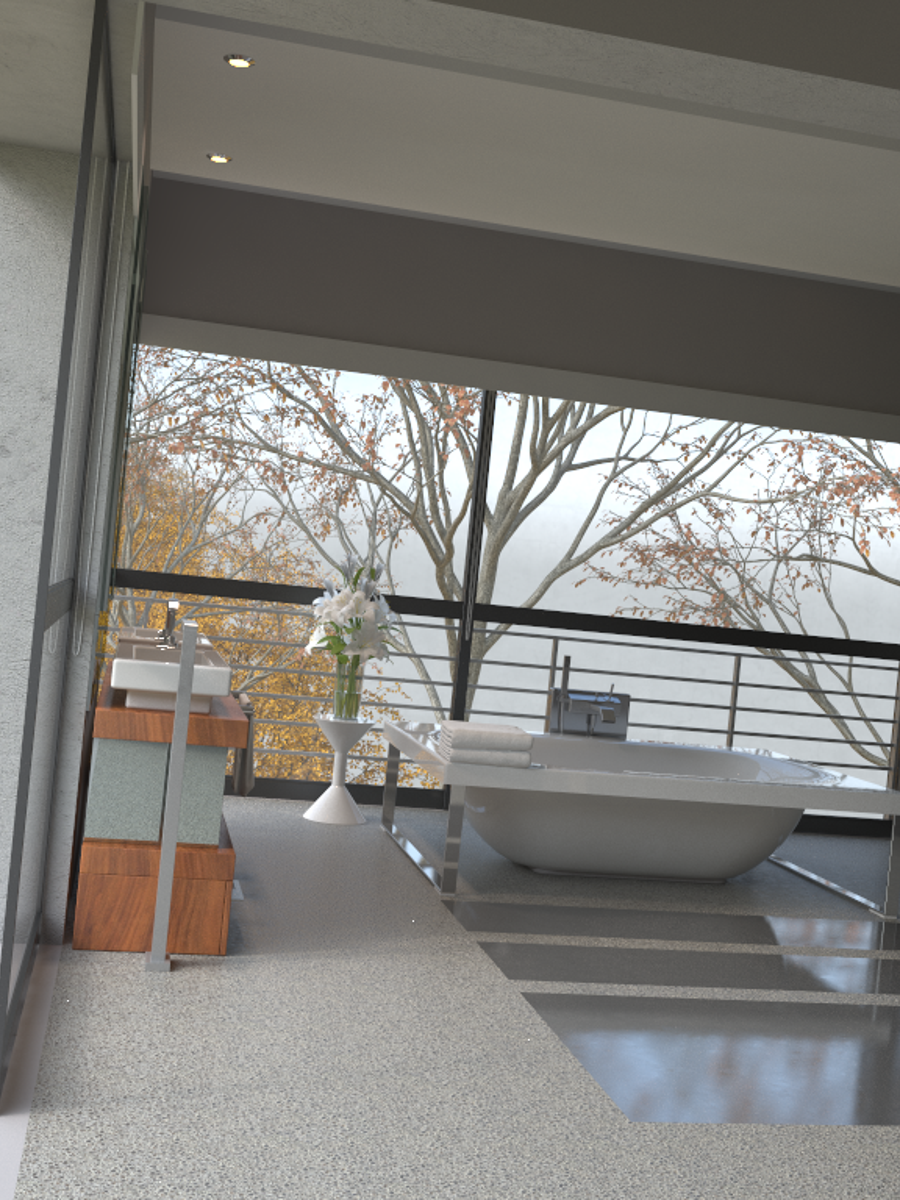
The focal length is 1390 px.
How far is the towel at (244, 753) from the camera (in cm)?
513.3
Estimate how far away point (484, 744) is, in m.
5.296
